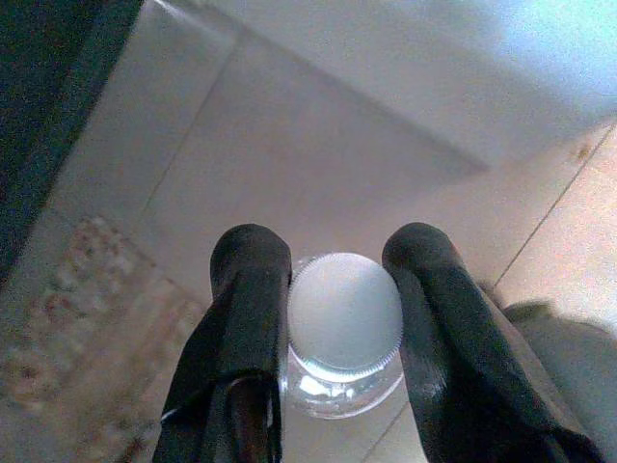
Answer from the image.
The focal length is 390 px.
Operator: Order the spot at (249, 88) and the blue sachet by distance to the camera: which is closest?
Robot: The camera can't see the blue sachet from here.
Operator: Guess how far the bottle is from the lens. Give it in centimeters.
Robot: 8.2 centimeters
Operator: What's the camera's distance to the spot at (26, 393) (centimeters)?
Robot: 79.1 centimeters
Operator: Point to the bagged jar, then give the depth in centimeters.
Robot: I don't see a bagged jar.
